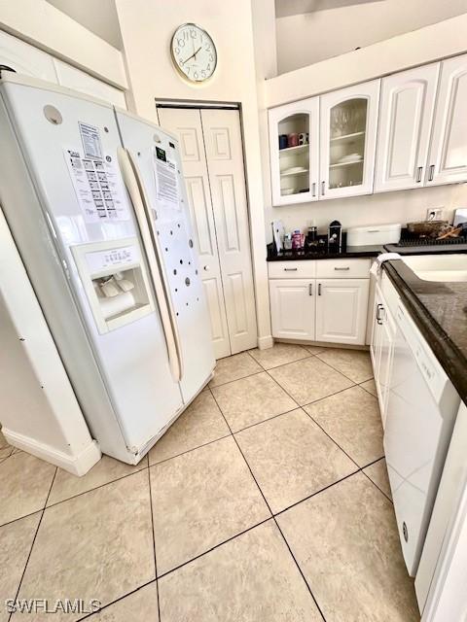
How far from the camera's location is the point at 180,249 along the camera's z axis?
1.54 m

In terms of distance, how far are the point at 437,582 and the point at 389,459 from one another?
1.63 feet

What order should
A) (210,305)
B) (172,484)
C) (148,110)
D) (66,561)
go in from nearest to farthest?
(66,561)
(172,484)
(148,110)
(210,305)

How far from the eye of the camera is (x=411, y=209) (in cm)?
229

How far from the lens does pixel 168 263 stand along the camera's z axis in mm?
1448

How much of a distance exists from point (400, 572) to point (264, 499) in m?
0.54

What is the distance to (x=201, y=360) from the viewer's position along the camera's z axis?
5.96ft

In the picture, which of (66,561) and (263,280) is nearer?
(66,561)

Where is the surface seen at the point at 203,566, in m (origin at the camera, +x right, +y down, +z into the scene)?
(-0.11, 0.98, 0.99)

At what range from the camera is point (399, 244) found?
6.71 ft

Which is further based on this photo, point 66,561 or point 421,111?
point 421,111

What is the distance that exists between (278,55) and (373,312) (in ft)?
8.02

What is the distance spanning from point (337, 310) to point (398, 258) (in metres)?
0.74

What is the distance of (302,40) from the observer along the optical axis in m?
2.25

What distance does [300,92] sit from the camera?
1993mm

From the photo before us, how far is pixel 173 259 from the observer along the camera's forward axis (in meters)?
1.48

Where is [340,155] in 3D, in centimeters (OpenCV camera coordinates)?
(92, -134, 221)

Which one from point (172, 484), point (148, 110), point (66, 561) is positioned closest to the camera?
point (66, 561)

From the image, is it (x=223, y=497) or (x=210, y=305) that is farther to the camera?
(x=210, y=305)

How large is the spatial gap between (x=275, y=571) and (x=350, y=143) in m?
2.80

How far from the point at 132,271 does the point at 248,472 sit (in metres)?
1.20

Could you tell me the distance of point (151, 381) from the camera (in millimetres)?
1389

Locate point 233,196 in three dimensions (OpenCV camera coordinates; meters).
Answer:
(0.00, -0.93, 2.08)
